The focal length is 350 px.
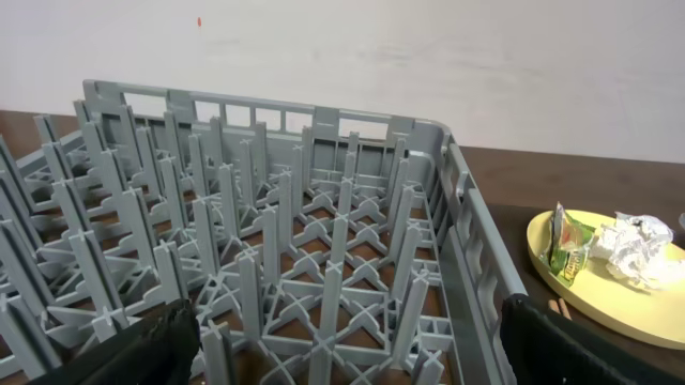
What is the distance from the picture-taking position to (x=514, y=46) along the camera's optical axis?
54.6 centimetres

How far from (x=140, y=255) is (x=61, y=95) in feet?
1.526

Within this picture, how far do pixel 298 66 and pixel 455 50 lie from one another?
0.251m

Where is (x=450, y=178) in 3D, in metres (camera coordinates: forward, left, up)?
(0.354, -0.106, 0.015)

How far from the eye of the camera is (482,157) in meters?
0.593

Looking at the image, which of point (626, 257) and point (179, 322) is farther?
point (626, 257)

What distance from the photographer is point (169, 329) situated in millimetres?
81

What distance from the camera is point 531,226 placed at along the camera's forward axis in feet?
1.287

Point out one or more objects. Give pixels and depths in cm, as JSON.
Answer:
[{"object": "pale wall", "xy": [428, 52], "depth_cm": 54.8}]

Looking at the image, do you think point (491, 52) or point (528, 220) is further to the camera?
point (491, 52)

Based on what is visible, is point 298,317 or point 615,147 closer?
point 298,317

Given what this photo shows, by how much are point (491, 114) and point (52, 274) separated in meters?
0.623

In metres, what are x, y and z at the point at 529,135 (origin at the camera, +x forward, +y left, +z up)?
(0.623, -0.331, 0.104)

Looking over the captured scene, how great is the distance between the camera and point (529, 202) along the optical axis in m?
0.482

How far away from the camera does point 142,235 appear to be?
0.276 metres

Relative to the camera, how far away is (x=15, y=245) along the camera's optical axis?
0.226 metres

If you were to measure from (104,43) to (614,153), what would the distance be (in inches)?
35.39

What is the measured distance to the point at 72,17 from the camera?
1.676 feet
